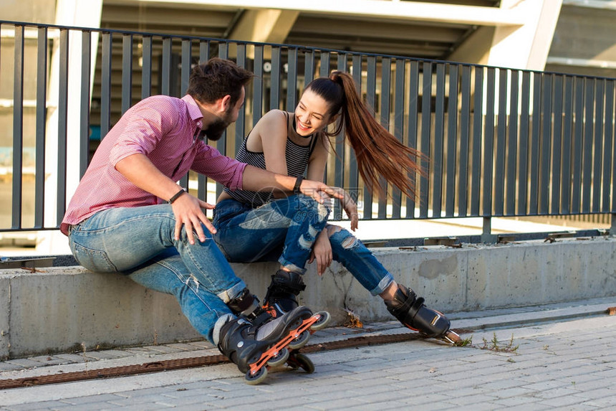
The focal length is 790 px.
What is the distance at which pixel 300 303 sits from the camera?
5.09 meters

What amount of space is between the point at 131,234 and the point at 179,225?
31cm

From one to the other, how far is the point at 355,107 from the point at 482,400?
1.92 m

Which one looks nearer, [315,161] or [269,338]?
[269,338]

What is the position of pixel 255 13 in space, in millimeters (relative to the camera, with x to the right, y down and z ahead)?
(-910, -3320, 13742)

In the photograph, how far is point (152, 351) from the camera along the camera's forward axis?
172 inches

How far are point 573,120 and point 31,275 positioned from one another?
4885 mm

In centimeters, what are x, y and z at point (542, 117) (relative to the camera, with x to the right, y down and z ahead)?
(202, -75, 684)

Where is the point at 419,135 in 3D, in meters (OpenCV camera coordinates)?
(0.86, -0.54, 6.12)

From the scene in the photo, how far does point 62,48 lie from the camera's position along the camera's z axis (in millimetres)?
4613

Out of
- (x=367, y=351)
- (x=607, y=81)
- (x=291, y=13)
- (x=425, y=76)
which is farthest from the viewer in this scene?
(x=291, y=13)

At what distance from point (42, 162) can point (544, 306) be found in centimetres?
394

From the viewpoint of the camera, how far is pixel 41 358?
414 cm

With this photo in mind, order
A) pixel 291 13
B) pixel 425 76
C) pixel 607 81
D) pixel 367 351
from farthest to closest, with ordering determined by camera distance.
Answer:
pixel 291 13 > pixel 607 81 > pixel 425 76 > pixel 367 351

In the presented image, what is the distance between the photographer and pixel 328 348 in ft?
14.7

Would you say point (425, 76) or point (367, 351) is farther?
point (425, 76)

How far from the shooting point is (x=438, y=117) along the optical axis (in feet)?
20.3

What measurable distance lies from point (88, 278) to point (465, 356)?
210cm

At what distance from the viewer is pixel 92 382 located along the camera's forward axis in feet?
12.1

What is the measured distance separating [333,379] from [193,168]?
4.98 feet

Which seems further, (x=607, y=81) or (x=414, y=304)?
(x=607, y=81)

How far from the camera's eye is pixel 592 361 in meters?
4.36

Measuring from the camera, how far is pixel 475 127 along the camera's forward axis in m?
6.43
